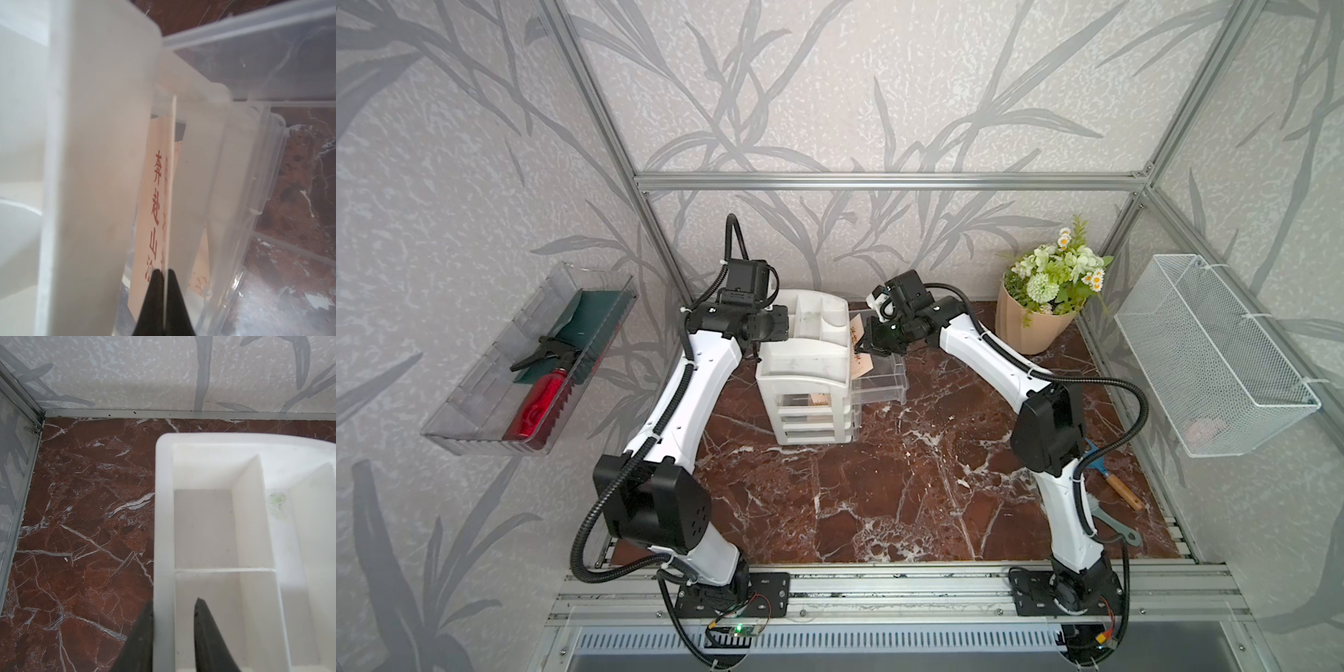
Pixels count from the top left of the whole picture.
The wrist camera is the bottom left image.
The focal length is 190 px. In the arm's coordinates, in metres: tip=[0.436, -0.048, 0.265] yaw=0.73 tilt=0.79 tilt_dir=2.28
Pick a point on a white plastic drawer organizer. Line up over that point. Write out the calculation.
White plastic drawer organizer: pixel (163, 510)
Going straight down, the gripper lands at: (175, 609)
Error right in the picture ≈ -0.006 m
Error up in the picture ≈ 0.046 m
Picture right, in the arm's axes = (cos(yaw), sin(yaw)) = (cos(0.73), sin(0.73)) = (0.745, 0.667)
Picture up, in the arm's axes = (-sin(yaw), cos(yaw)) = (-0.667, 0.745)
Move = error right · picture right + error up · picture up = -0.006 · (0.745, 0.667) + 0.046 · (-0.667, 0.745) = (-0.035, 0.030) m
Target = tip + move = (0.436, -0.048) + (-0.035, 0.030) = (0.401, -0.018) m
Distance to move = √((-0.035)² + 0.030²) = 0.046 m
Already lined up (within 0.02 m)? 0.046 ≥ 0.02, so no
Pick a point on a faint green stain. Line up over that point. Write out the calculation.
Faint green stain: pixel (277, 501)
Going straight down, the gripper lands at: (175, 609)
Error right in the picture ≈ 0.090 m
Error up in the picture ≈ 0.070 m
Picture right, in the arm's axes = (cos(yaw), sin(yaw)) = (cos(0.73), sin(0.73)) = (0.745, 0.667)
Picture up, in the arm's axes = (-sin(yaw), cos(yaw)) = (-0.667, 0.745)
Move = error right · picture right + error up · picture up = 0.090 · (0.745, 0.667) + 0.070 · (-0.667, 0.745) = (0.020, 0.112) m
Target = tip + move = (0.436, -0.048) + (0.020, 0.112) = (0.456, 0.064) m
Distance to move = √(0.020² + 0.112²) = 0.114 m
Already lined up (within 0.02 m)? 0.114 ≥ 0.02, so no
